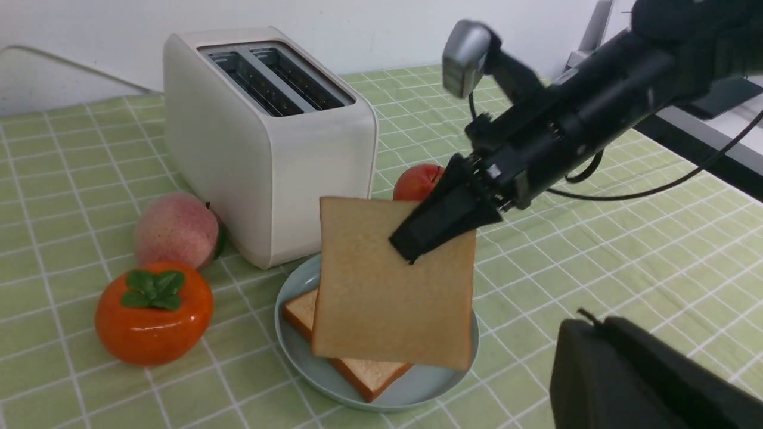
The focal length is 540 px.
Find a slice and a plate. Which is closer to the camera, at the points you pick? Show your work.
Slice: at (393, 305), depth: about 39.5 cm
Plate: at (425, 383), depth: about 45.6 cm
Depths: 39.5 < 45.6
Answer: slice
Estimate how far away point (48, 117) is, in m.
0.668
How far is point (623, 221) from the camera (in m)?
0.715
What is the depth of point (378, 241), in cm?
39.1
